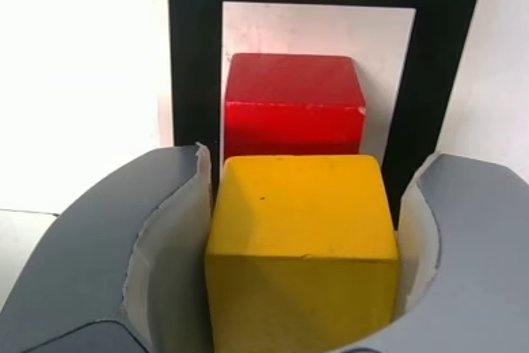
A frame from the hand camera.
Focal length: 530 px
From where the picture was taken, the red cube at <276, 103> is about fifteen centimetres away.
